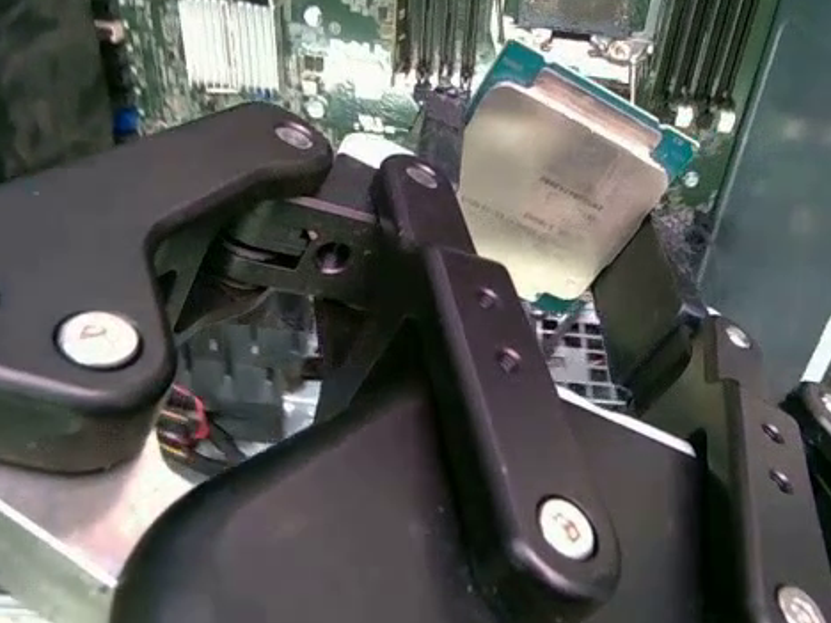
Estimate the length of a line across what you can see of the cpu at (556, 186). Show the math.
Real span ~ 4.2 cm
Endpoints: (464, 131), (634, 233)
Span in pixels = sqrt((634 - 464)**2 + (233 - 131)**2) = 198 px
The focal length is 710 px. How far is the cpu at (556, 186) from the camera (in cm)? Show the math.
Distance = focal length * real span / span in pixels = 710 * 4.2 / 198 = 15.1 cm
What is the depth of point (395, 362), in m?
0.09
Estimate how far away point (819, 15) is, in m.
0.28
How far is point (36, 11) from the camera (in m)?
0.27
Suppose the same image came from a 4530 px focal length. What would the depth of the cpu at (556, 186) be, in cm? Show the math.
Distance = focal length * real span / span in pixels = 4530 * 4.2 / 198 = 96.1 cm
